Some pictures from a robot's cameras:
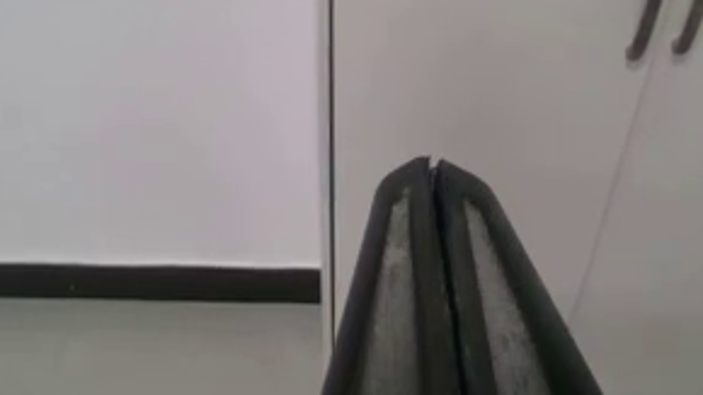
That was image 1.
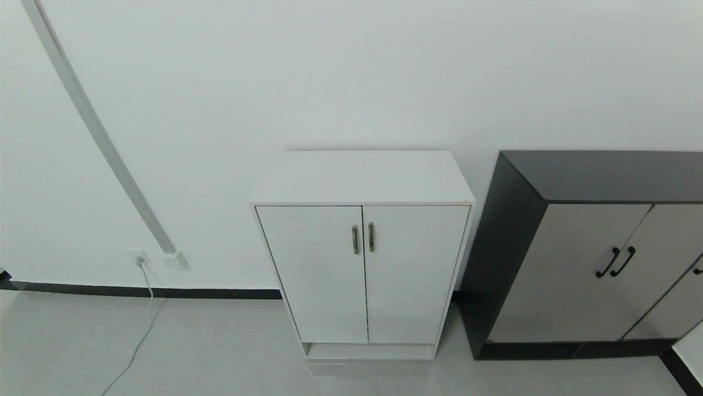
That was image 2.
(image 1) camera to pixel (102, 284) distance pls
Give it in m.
1.26
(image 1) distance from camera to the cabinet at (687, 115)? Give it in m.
0.69
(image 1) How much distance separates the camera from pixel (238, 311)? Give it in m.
1.26
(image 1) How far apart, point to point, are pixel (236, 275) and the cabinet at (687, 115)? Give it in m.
0.75
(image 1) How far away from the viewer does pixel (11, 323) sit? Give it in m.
1.24
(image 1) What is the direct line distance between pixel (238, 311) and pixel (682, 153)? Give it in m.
0.76
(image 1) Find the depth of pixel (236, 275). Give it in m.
1.24
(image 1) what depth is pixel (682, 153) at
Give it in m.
0.72
